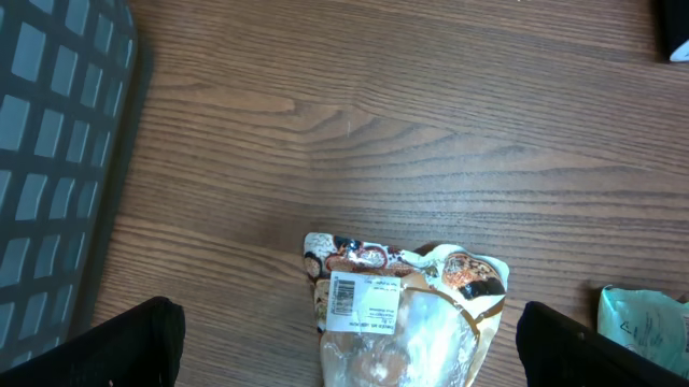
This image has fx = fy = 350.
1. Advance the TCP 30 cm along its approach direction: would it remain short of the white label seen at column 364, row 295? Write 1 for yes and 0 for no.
0
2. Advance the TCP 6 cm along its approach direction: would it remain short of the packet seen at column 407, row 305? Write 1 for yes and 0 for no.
1
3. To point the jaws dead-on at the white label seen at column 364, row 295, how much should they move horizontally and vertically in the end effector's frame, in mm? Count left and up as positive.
(-13, -95)
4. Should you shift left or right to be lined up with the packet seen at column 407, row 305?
right
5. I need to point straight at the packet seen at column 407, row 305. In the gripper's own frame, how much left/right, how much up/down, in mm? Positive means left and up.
(-44, -107)
